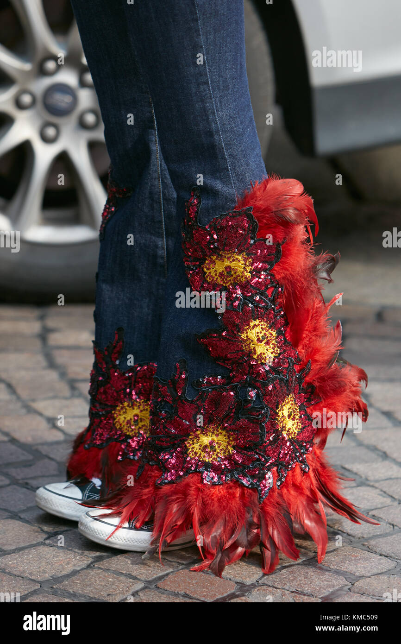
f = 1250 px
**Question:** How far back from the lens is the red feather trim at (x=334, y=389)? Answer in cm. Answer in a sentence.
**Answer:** From the lens, the red feather trim at (x=334, y=389) is about 153.4 cm away.

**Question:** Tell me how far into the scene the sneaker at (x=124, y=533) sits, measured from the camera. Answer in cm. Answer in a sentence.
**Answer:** The estimated depth of the sneaker at (x=124, y=533) from the camera is 148.5 cm.

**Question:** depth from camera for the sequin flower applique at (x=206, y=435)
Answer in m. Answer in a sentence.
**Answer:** Measured from the camera, the sequin flower applique at (x=206, y=435) is 1.456 m away.

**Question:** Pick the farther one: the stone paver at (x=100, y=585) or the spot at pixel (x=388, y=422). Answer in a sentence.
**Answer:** From the camera's viewpoint, the farther of the stone paver at (x=100, y=585) and the spot at pixel (x=388, y=422) is the spot at pixel (x=388, y=422).

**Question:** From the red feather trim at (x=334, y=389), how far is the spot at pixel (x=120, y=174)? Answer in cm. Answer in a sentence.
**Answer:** The vector from the red feather trim at (x=334, y=389) to the spot at pixel (x=120, y=174) has a length of 38.5 cm.

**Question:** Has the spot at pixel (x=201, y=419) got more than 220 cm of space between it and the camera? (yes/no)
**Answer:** No

